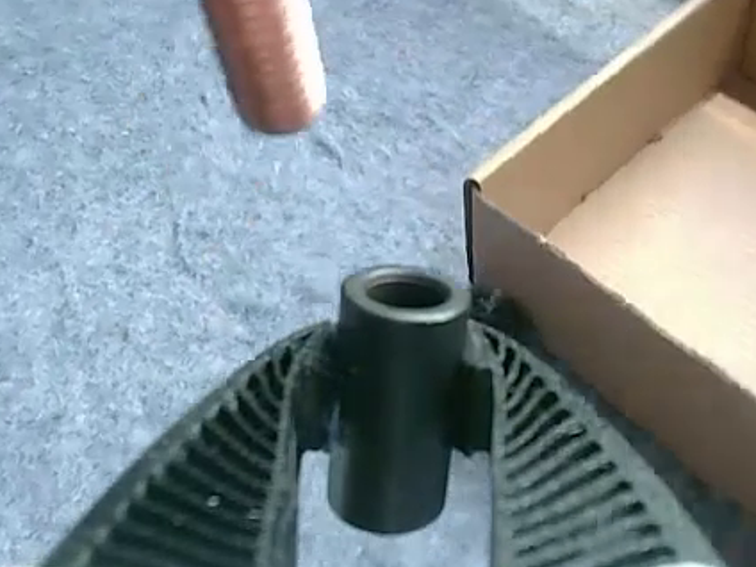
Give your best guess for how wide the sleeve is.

~1.7cm

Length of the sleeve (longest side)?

~4.0cm

